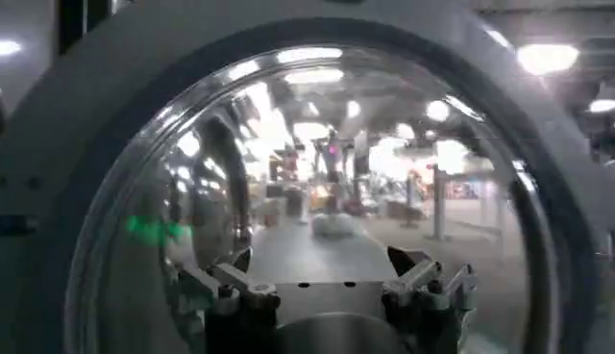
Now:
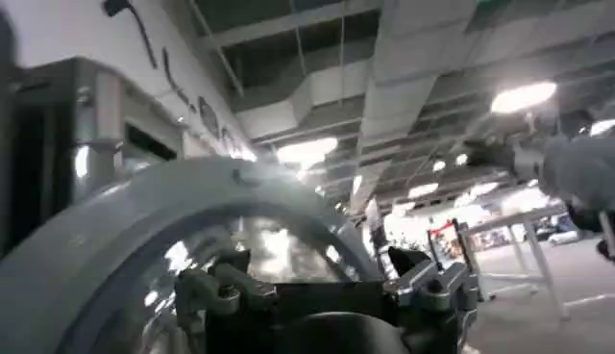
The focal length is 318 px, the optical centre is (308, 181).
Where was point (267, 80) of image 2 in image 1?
out of view
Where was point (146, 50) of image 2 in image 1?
out of view
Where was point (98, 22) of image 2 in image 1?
out of view
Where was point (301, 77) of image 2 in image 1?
out of view
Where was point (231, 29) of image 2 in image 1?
out of view
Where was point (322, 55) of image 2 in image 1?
out of view
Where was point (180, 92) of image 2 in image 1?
out of view
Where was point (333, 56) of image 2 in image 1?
out of view
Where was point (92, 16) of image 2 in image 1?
out of view
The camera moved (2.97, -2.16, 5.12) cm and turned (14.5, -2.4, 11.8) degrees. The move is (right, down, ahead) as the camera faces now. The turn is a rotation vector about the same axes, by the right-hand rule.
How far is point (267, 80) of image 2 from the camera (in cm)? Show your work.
Same point in image 1: out of view, so can't triangulate
Depth ≈ 538.0 cm
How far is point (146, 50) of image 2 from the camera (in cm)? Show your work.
Same point in image 1: out of view, so can't triangulate
Depth ≈ 254.0 cm
